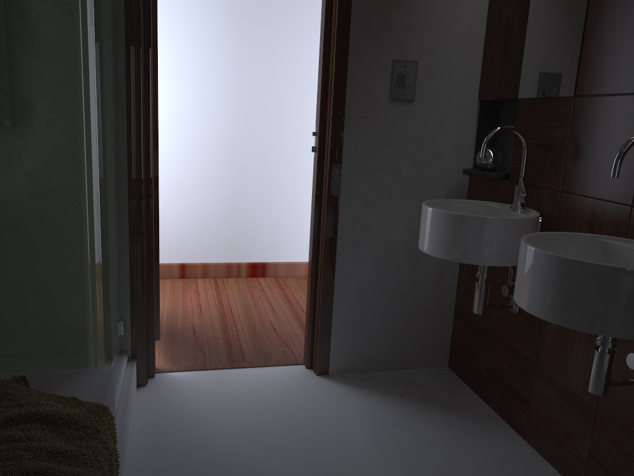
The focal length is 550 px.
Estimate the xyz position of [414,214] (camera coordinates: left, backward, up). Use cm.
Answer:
(-44, -247, 11)

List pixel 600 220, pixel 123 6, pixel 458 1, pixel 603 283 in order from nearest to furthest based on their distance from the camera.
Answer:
pixel 603 283, pixel 600 220, pixel 123 6, pixel 458 1

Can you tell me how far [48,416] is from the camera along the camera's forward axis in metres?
1.15

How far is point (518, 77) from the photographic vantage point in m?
2.13

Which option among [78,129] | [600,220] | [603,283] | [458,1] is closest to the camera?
[603,283]

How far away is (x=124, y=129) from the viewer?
211 centimetres

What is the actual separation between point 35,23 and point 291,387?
5.56 ft

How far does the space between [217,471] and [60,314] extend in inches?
29.6

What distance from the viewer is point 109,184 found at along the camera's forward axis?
1913 millimetres

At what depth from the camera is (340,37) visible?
7.28ft

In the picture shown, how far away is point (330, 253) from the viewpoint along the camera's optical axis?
2412mm

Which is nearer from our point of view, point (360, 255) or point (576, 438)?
point (576, 438)

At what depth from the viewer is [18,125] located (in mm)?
1350

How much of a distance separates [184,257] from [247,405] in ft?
5.99

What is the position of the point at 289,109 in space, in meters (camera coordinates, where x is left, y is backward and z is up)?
(0.19, -3.80, 0.89)

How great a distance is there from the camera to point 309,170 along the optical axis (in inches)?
155

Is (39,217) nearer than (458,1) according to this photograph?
Yes

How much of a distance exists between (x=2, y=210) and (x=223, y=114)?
2454 mm

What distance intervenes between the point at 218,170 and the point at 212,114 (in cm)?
38

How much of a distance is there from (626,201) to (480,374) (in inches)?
42.3

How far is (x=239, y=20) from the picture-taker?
3604 millimetres

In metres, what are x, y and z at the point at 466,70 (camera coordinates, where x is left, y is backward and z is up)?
(-0.65, -2.38, 0.73)

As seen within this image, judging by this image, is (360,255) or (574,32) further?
(360,255)
